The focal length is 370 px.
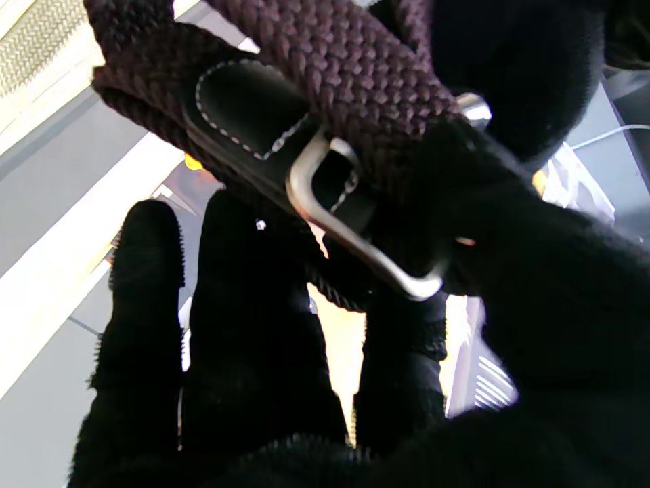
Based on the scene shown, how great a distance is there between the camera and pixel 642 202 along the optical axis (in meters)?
2.967

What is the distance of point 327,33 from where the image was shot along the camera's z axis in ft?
0.254

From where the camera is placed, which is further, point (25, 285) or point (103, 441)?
point (25, 285)

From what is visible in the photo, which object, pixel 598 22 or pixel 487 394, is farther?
pixel 487 394

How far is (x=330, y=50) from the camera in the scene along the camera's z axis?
7.8cm

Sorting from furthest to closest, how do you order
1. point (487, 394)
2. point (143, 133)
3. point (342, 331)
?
point (487, 394) → point (342, 331) → point (143, 133)

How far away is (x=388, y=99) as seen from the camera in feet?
0.275

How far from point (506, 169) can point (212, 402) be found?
85 millimetres

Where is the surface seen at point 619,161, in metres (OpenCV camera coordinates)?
(2.366, -0.668, 3.226)

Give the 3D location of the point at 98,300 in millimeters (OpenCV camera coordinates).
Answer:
(-231, 57, 353)

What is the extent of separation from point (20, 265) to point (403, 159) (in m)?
0.396

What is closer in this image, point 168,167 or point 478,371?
point 168,167

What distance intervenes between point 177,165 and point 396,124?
1.382 ft

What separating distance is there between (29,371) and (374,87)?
386 millimetres

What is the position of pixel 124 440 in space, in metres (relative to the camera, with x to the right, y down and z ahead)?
(-0.049, 0.048, 0.085)

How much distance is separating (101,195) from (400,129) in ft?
1.324

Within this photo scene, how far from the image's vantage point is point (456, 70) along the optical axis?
0.451 ft

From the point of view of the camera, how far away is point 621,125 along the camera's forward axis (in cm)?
340.3

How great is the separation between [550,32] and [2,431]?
0.442 m

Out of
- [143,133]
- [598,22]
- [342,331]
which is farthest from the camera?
[342,331]

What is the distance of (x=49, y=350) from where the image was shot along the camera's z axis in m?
0.319

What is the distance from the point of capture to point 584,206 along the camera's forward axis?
1.122 meters

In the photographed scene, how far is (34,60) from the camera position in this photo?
0.796ft
